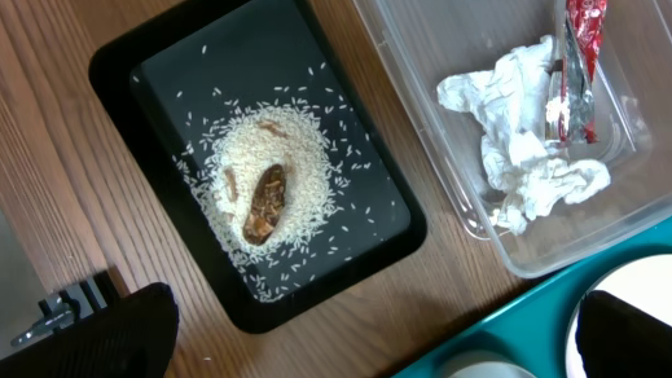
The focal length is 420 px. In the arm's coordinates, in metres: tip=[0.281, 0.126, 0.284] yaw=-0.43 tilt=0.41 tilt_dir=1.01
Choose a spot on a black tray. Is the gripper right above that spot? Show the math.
Black tray: pixel (246, 20)
Going straight down, the gripper lands at: (360, 180)
Gap right in the image ≈ -0.101 m
Gap up in the image ≈ 0.141 m
Image right, in the arm's axes = (cos(yaw), sin(yaw)) = (cos(-0.43), sin(-0.43)) = (0.909, -0.417)
Image up, in the arm's axes = (-sin(yaw), cos(yaw)) = (0.417, 0.909)
Move = gap right * image right + gap up * image up = -0.101 * (0.909, -0.417) + 0.141 * (0.417, 0.909) = (-0.033, 0.170) m
Goal = tip + move = (0.281, 0.126) + (-0.033, 0.170) = (0.248, 0.296) m
Distance to move = sqrt((-0.033)^2 + 0.170^2) = 0.173 m
Lined up (within 0.02 m)? 0.173 >= 0.02, so no
